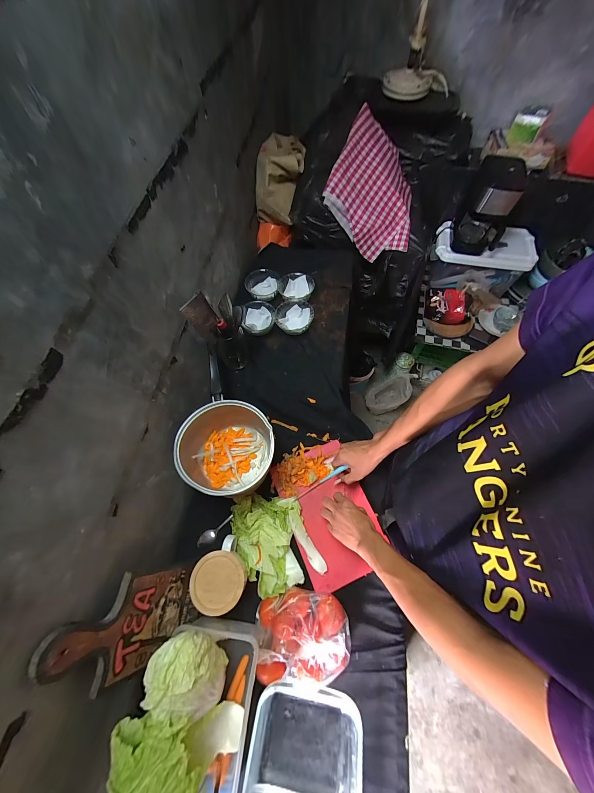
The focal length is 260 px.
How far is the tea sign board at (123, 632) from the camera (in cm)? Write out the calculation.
Edge pixels: (39, 685), (189, 567)
Physical size ≈ 29.5 cm
Size in pixels = √((189 − 39)² + (685 − 567)²) = 191 px
Depth = focal length × physical size ÷ size in pixels = 260 × 29.5 ÷ 191 = 40.2 cm
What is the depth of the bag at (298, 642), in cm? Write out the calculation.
Edge pixels: (303, 589), (303, 681)
Physical size ≈ 16.7 cm
Size in pixels = 681 − 589 = 92 px
Depth = focal length × physical size ÷ size in pixels = 260 × 16.7 ÷ 92 = 47.2 cm
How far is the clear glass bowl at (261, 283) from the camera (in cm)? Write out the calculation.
Edge pixels: (244, 285), (278, 285)
Physical size ≈ 10.7 cm
Size in pixels = 278 − 244 = 34 px
Depth = focal length × physical size ÷ size in pixels = 260 × 10.7 ÷ 34 = 81.8 cm
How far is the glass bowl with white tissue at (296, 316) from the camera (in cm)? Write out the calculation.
Edge pixels: (274, 315), (314, 315)
Physical size ≈ 11.4 cm
Size in pixels = 314 − 274 = 40 px
Depth = focal length × physical size ÷ size in pixels = 260 × 11.4 ÷ 40 = 74.1 cm
